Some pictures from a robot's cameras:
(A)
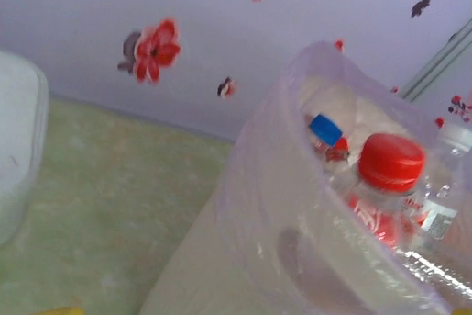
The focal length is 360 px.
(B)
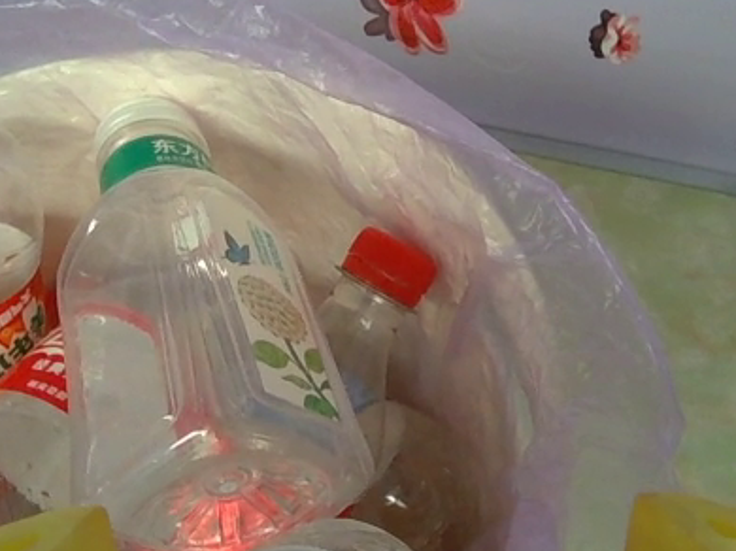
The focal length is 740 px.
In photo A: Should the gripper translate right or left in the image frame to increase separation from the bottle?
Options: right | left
left
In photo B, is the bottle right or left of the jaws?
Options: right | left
left
